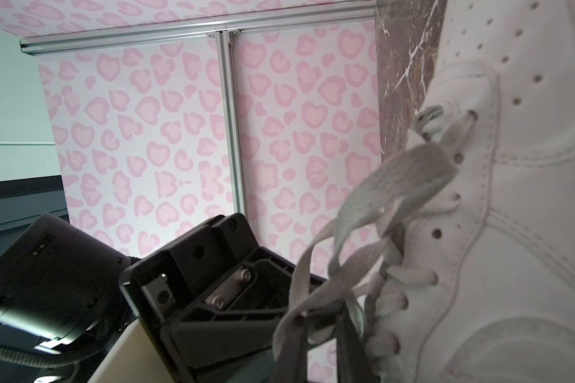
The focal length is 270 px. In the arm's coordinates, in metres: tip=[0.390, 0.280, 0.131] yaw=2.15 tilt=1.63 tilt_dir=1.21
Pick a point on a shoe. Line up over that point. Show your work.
Shoe: pixel (533, 308)
Spot straight below the gripper: (382, 329)
Gap right in the image ≈ -0.026 m (measured in the arm's xy plane; from this camera angle, the point appears right of the landing spot)
Gap up in the image ≈ -0.005 m (measured in the arm's xy plane; from this camera angle, the point appears above the landing spot)
Image right, in the arm's axes = (cos(yaw), sin(yaw)) = (cos(2.15), sin(2.15)) = (-0.547, 0.837)
Image up, in the arm's axes = (-sin(yaw), cos(yaw)) = (-0.837, -0.547)
Move = gap right · image right + gap up · image up = -0.026 · (-0.547, 0.837) + (-0.005) · (-0.837, -0.547) = (0.018, -0.019) m
Goal = tip + move = (0.390, 0.280) + (0.018, -0.019) = (0.408, 0.261) m
Length of the move = √(0.018² + (-0.019)²) = 0.026 m
Lined up before the move (within 0.02 m)? 0.026 ≥ 0.02, so no
